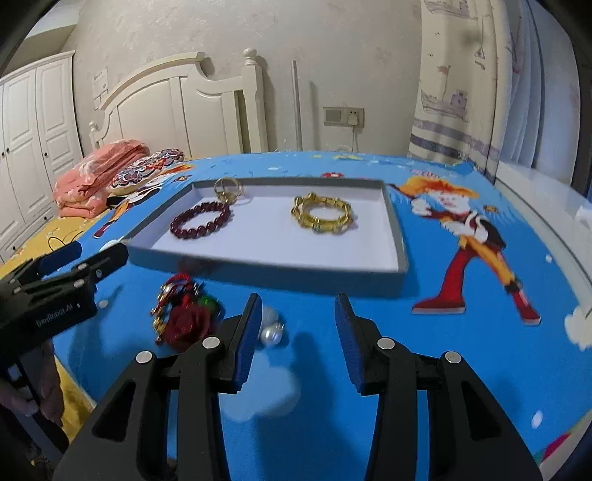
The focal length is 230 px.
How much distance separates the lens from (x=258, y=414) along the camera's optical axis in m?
0.105

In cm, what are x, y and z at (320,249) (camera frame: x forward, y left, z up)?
(22.1, -2.2, -0.5)

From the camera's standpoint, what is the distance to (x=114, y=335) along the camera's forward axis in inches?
5.64

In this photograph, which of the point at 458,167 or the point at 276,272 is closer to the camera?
the point at 276,272

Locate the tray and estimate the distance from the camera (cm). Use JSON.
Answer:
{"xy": [266, 271], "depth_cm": 17.0}

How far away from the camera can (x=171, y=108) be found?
0.927 metres

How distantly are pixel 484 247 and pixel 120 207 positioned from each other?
0.624 metres

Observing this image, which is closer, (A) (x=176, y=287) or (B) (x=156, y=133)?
(A) (x=176, y=287)

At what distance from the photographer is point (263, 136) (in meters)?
0.947

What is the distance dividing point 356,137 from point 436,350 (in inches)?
37.32

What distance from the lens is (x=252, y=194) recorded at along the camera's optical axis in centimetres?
32.4

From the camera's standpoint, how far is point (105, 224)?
1.075ft

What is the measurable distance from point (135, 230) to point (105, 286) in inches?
3.09

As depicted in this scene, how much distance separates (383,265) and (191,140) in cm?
119.5

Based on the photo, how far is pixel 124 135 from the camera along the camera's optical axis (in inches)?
42.40

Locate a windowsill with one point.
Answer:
[548, 208]

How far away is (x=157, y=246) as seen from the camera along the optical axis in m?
0.245

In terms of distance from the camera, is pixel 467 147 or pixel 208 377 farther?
pixel 467 147

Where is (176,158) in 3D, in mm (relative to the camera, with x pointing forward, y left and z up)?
(819, 513, 363)
